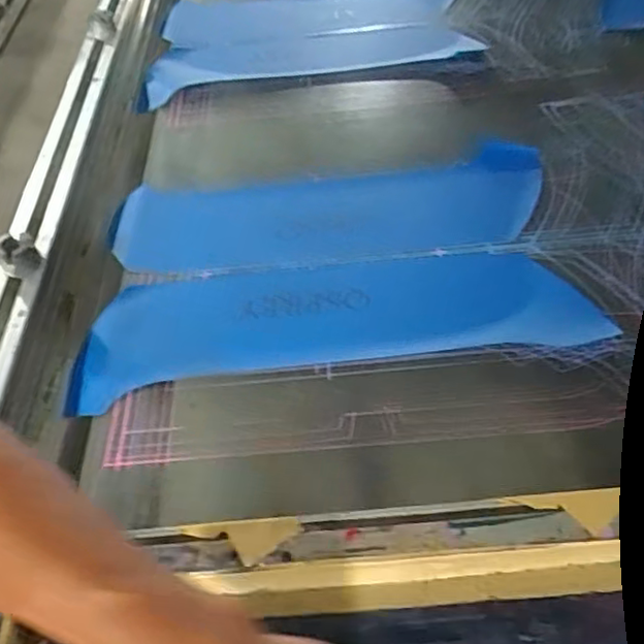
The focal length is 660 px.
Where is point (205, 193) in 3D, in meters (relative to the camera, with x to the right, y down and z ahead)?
(-0.135, -0.150, 0.773)

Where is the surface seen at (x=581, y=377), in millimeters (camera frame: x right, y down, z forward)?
(222, 47, 566)

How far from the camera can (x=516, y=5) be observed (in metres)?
1.005

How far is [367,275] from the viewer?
2.191ft

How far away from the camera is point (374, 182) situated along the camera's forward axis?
76.7 cm

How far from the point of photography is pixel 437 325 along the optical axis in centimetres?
61.8

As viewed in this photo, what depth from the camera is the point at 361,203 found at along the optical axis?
0.740 meters

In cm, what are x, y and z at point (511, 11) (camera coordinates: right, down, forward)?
(28.5, -46.6, 99.7)

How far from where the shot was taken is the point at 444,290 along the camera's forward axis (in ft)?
2.134

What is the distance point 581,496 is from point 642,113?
1.757 ft

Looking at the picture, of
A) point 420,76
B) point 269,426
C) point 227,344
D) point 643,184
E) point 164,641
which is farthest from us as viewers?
point 420,76

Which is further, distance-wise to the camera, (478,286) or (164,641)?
(478,286)

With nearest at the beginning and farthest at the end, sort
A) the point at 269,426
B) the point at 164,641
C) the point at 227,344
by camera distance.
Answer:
the point at 164,641 → the point at 269,426 → the point at 227,344

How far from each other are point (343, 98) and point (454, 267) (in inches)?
13.48

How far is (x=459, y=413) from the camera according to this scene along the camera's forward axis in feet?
1.828

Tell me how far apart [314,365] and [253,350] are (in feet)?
0.214

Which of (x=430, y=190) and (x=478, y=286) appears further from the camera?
(x=430, y=190)

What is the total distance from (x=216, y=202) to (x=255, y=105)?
210 millimetres

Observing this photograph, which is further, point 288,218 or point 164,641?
point 288,218

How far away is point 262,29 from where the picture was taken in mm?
1039

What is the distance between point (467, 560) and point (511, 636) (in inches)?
2.08

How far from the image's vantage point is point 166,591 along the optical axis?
0.299m

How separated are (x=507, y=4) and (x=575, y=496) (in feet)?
2.697
